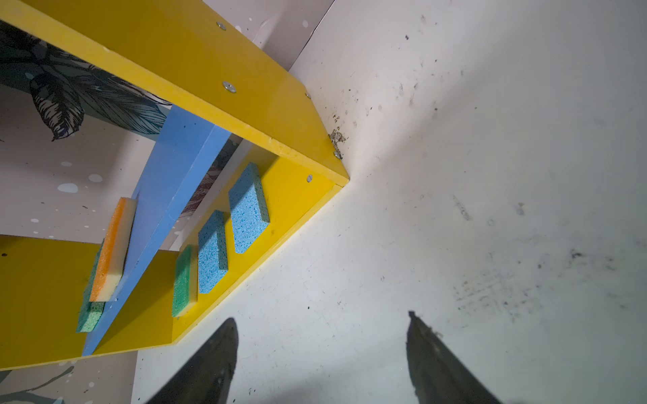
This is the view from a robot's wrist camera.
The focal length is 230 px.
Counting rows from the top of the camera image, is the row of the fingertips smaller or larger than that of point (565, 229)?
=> Larger
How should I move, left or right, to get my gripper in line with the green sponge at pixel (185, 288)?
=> Left
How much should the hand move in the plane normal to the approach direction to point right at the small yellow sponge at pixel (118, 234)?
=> Left: 266 mm, then down: 87 mm
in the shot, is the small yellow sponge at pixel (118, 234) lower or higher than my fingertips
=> Higher
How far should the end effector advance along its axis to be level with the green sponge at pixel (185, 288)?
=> 252 mm
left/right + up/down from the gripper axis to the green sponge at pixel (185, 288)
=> Left: 255 mm, then down: 247 mm
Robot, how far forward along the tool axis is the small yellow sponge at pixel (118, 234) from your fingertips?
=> 188 mm
